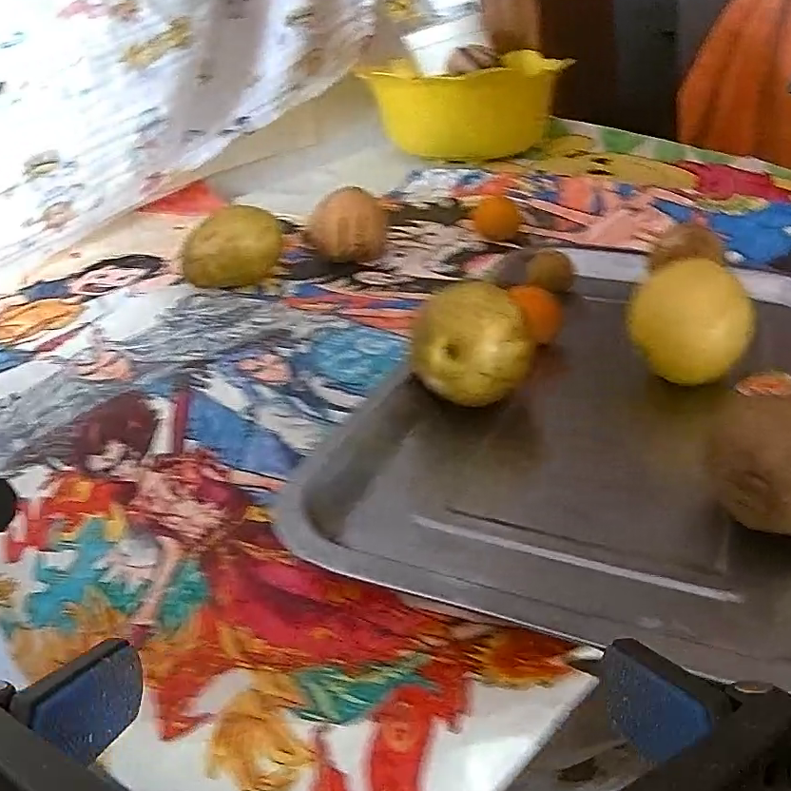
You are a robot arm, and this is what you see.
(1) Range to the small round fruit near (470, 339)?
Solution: about 10.8 in
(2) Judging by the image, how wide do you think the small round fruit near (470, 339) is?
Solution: about 2.0 in
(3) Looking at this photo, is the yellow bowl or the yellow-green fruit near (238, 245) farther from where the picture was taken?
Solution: the yellow bowl
